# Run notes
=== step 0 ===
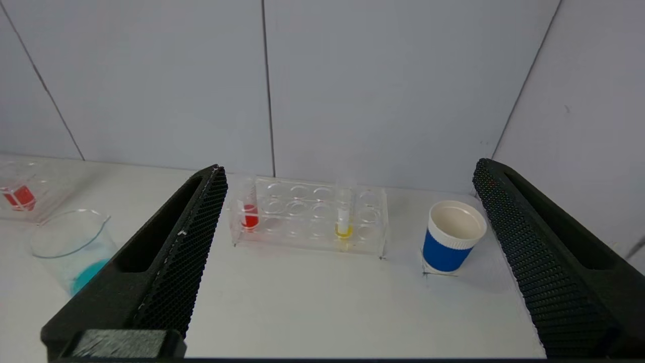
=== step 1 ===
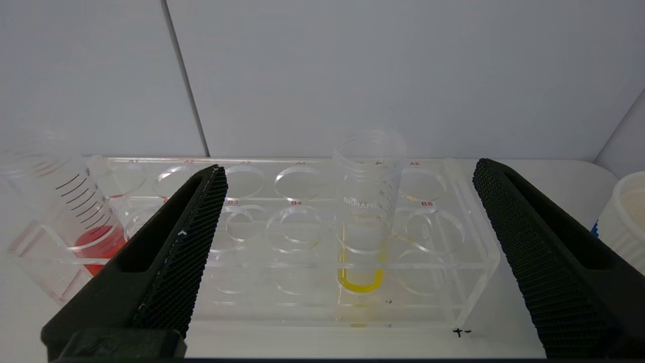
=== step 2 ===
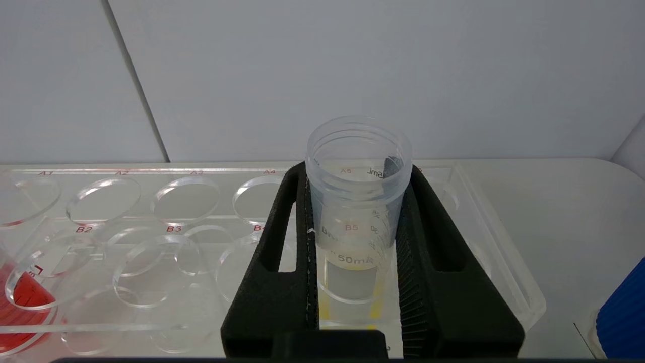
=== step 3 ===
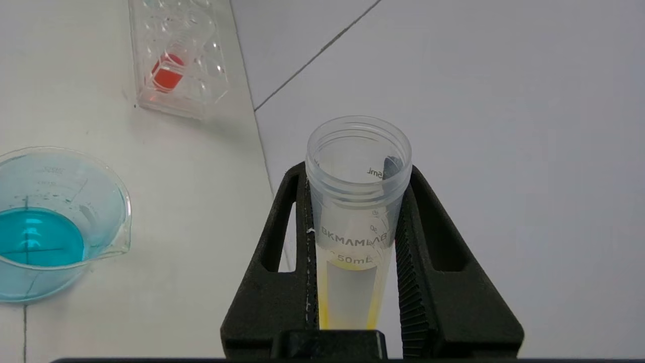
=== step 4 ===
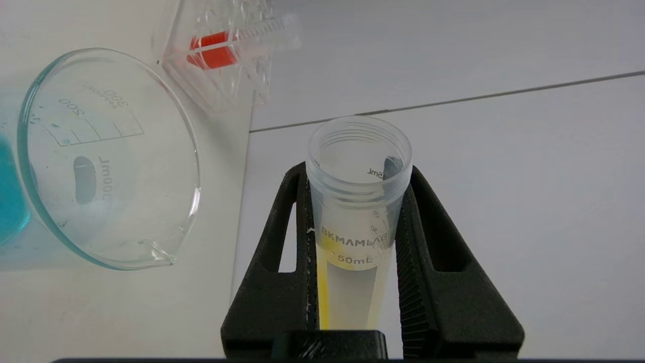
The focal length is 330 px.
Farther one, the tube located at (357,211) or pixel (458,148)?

pixel (458,148)

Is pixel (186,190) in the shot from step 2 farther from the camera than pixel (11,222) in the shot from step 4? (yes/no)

yes

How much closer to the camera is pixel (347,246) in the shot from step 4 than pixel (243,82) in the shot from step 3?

42.7 cm

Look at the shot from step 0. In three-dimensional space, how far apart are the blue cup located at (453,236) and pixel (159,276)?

40.9 cm

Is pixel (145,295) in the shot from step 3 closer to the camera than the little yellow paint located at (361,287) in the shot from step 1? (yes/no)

no

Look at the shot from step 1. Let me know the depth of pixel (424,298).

20.8 cm

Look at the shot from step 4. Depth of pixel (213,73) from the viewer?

31.9 cm

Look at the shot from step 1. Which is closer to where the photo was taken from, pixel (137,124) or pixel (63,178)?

pixel (63,178)

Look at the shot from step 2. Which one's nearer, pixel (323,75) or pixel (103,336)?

pixel (103,336)

